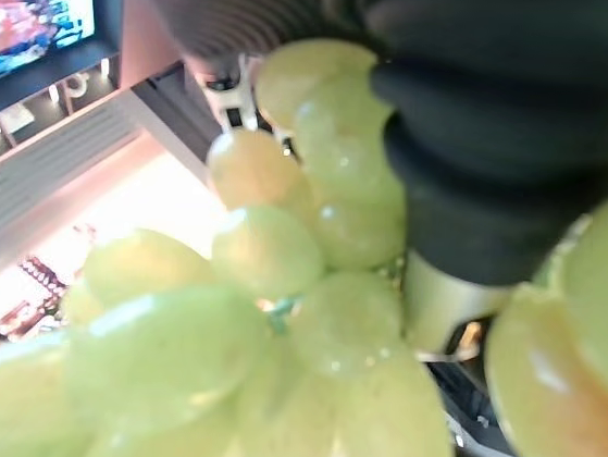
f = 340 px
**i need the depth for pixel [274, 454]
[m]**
0.063 m.

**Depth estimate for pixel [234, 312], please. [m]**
0.069 m.

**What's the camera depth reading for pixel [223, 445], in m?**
0.064 m.

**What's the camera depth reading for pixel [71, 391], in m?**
0.062 m.

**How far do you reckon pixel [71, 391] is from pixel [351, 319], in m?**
0.053 m.

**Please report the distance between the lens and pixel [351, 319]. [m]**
0.069 m.

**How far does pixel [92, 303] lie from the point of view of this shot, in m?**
0.078 m.

